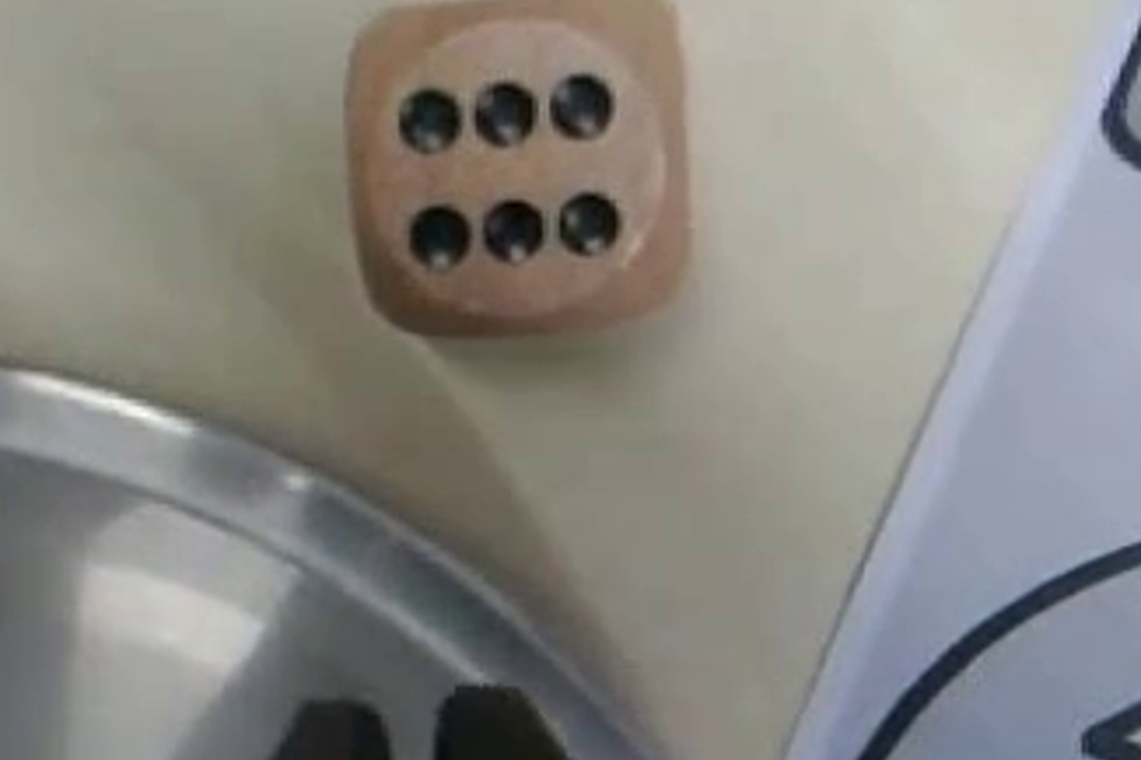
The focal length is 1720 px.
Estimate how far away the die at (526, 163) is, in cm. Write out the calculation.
Real span ≈ 2.9 cm
Opposite edges: (350, 172), (685, 155)
Span in the image = sqrt((685 - 350)^2 + (172 - 155)^2) = 335 px
Depth = focal length * real span / span in the image = 1720 * 2.9 / 335 = 14.9 cm
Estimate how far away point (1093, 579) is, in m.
0.177
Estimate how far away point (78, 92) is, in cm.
18.2
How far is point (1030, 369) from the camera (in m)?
0.174
